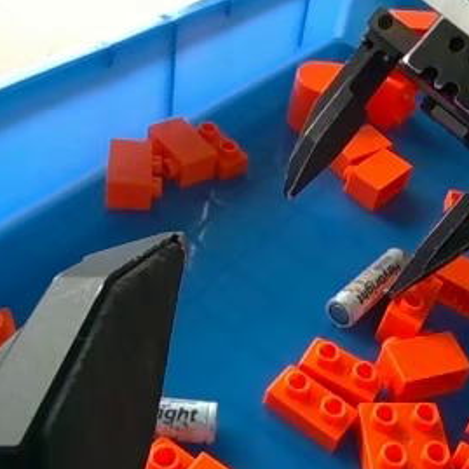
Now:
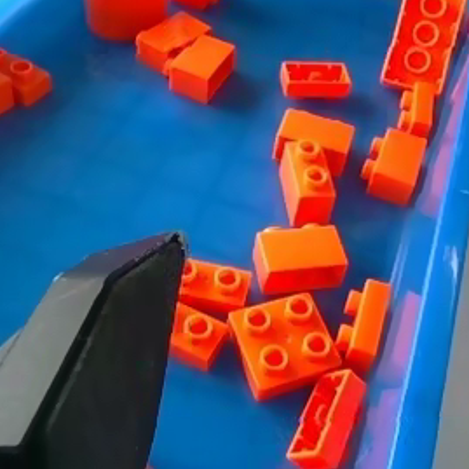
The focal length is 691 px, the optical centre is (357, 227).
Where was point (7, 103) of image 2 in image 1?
[209, 173]
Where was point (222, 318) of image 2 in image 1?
[353, 404]
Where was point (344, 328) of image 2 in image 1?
[463, 445]
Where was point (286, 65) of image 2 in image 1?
[452, 193]
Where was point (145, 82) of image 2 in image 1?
[325, 181]
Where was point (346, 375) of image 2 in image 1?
out of view
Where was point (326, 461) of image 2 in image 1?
out of view
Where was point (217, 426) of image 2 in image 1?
out of view
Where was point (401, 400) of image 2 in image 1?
out of view
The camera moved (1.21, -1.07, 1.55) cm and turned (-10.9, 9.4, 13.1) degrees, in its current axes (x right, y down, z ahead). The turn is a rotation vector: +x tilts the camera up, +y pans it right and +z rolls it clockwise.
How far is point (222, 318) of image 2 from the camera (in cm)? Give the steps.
Same point in image 1: (353, 404)
Lens distortion: small
Corrected for the turn = (353, 404) rotated by (10.9, -9.4, -13.1) degrees = (266, 280)
Shift in x = 266 - 222 = 44 px
Pixels from centre = 266 - 357 = -91 px
Depth = (focal length * move right - pixels from centre * move ahead) / shift = (691 * 1.21 - (-91) * 1.55) / 44 = (836.11 - (-141.05)) / 44 = 977.16 / 44 = 22.2 cm
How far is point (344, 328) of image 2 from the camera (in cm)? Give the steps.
Same point in image 1: (463, 445)
Lens distortion: small
Corrected for the turn = (463, 445) rotated by (10.9, -9.4, -13.1) degrees = (377, 290)
Shift in y = 290 - 328 = -38 px
Pixels from centre = 290 - 227 = 63 px
Depth = (focal length * move down - pixels from centre * move ahead) / shift = (691 * (-1.07) - 63 * 1.55) / (-38) = (-739.37 - 97.65) / (-38) = -837.02 / (-38) = 22.0 cm
